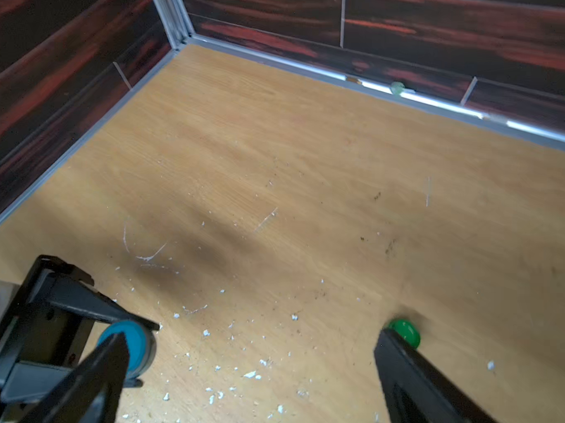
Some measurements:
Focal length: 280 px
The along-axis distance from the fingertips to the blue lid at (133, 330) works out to 6 cm.
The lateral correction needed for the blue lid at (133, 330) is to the left.
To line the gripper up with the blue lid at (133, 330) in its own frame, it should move 7 cm to the left and 7 cm down.
